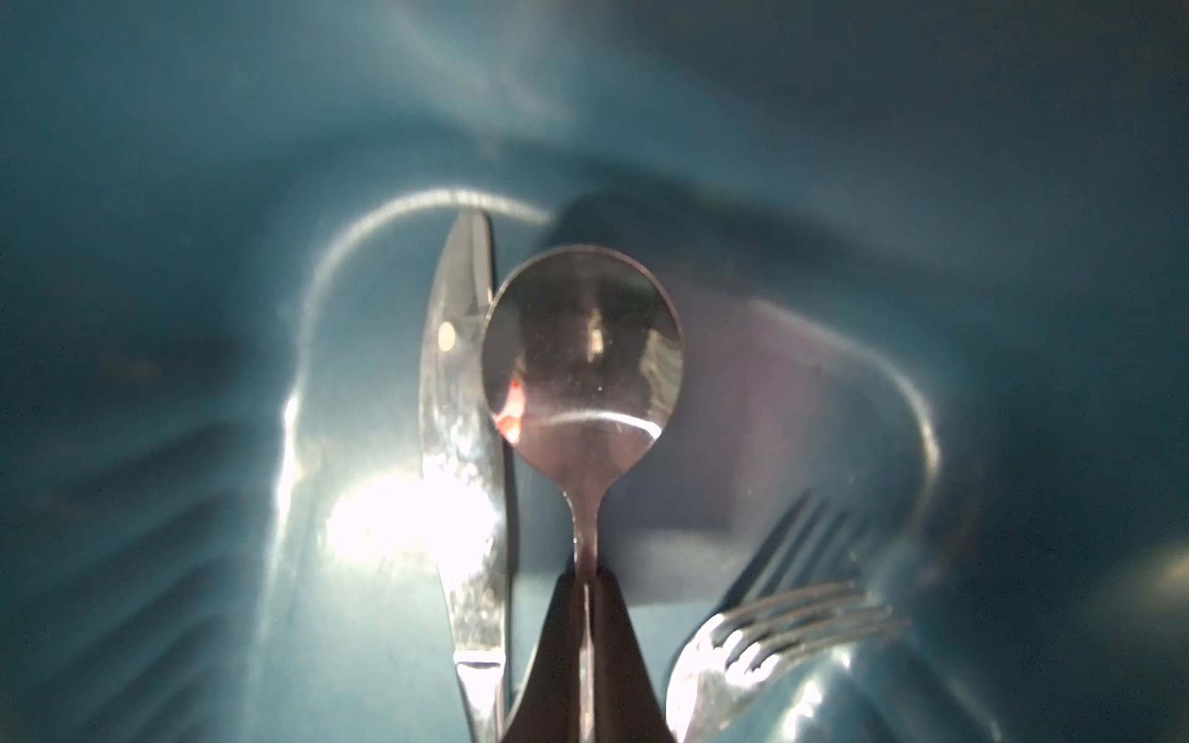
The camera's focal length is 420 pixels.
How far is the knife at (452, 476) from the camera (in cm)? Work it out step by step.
Actual size ~ 1.8 cm
Opposite edges: (423, 479), (508, 473)
Size in pixels = sqrt((508 - 423)**2 + (479 - 473)**2) = 85 px
Depth = focal length * actual size / size in pixels = 420 * 1.8 / 85 = 8.9 cm
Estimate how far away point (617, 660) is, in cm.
6.8
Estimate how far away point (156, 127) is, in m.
0.060
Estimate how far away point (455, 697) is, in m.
0.107
